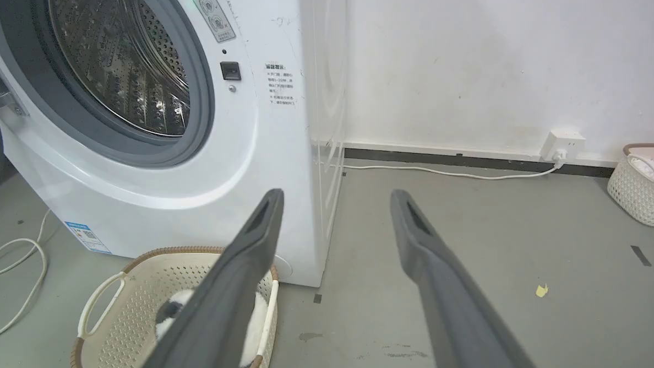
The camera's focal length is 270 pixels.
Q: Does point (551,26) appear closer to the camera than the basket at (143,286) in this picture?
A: no
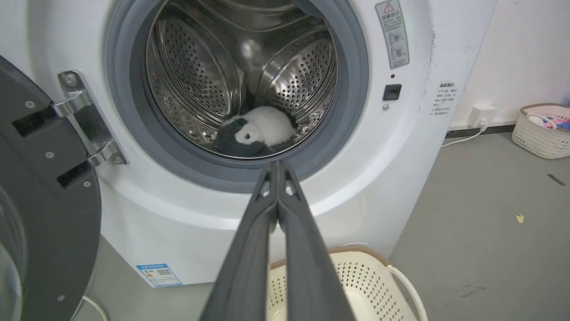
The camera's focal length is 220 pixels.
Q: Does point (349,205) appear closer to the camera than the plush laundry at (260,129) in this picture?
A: yes
